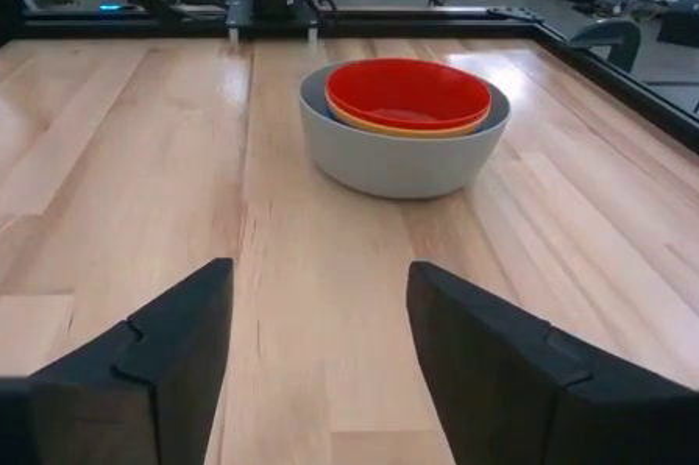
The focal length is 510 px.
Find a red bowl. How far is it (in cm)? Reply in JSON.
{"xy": [397, 92], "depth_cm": 42.9}
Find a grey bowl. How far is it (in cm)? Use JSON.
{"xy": [389, 166], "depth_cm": 35.2}
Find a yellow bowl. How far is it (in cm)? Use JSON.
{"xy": [340, 116], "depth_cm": 35.9}
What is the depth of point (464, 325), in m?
0.080
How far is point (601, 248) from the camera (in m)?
0.345
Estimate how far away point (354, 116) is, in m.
0.351
